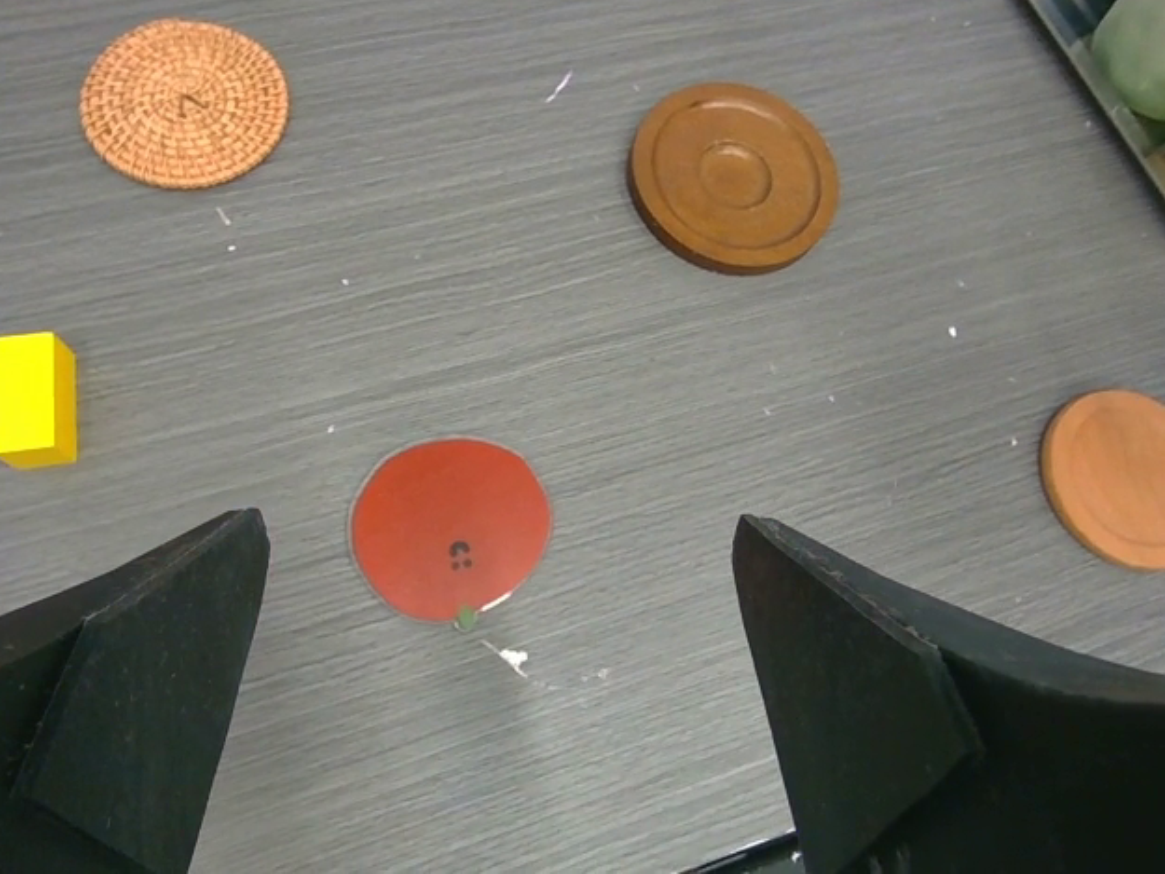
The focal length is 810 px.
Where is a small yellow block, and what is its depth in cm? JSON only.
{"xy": [32, 435], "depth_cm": 31.9}
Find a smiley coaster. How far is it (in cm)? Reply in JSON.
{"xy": [450, 520], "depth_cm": 35.1}
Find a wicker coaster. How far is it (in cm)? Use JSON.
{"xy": [185, 82], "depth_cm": 39.8}
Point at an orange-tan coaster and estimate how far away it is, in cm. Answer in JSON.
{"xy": [1130, 474], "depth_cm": 39.0}
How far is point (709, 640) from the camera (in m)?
0.350
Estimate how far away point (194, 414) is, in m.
0.354
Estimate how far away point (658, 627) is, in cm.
34.9
